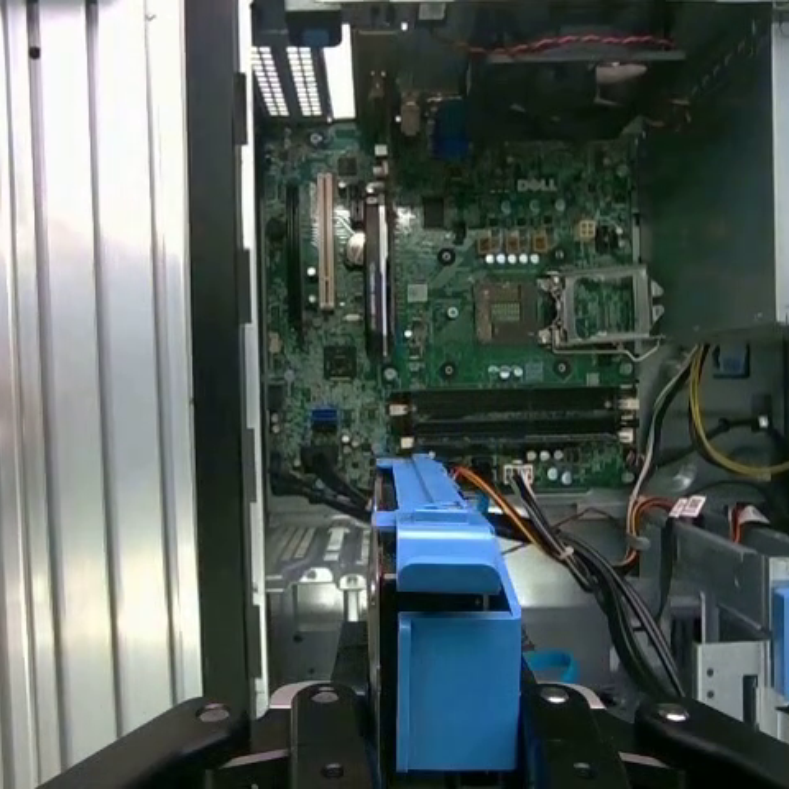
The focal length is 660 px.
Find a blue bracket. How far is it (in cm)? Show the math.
Location: (457, 650)
Endpoints: (399, 619), (518, 607)
Size in pixels = √((518 − 399)² + (619 − 607)²) = 120 px
Physical size ≈ 2.1 cm
Depth = focal length × physical size ÷ size in pixels = 660 × 2.1 ÷ 120 = 11.6 cm
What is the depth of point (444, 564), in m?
0.111
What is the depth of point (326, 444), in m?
0.420
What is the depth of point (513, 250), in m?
0.424
